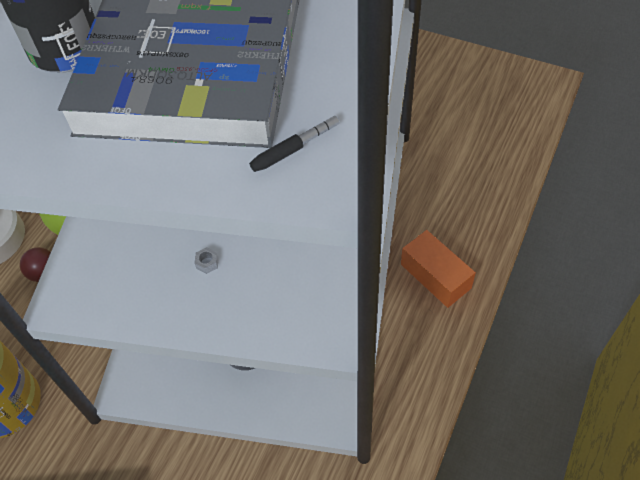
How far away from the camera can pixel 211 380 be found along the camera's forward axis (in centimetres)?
82.2

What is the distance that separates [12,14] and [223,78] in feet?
0.464

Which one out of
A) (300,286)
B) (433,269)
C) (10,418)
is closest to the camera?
(300,286)

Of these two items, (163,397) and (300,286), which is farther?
(163,397)

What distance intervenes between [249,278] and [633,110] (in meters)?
1.816

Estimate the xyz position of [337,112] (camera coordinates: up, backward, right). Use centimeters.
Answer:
(8.3, -48.0, 1.1)

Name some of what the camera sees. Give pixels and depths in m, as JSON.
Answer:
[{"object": "nut", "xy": [204, 255], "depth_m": 0.663}, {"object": "block", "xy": [437, 268], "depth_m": 0.864}]

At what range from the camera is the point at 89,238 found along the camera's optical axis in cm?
68.4

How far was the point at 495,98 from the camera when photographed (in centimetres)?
106.1

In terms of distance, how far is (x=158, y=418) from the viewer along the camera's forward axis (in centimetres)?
80.0

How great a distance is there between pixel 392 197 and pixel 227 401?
335mm

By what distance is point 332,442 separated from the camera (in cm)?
77.7

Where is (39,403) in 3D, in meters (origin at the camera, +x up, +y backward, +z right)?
(-0.184, -0.827, -0.315)

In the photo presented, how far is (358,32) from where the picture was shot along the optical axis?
0.300 meters

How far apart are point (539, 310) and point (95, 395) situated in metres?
1.239

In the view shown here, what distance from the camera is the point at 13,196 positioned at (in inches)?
17.92

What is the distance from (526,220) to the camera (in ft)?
3.092

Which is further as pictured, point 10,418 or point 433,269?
point 433,269
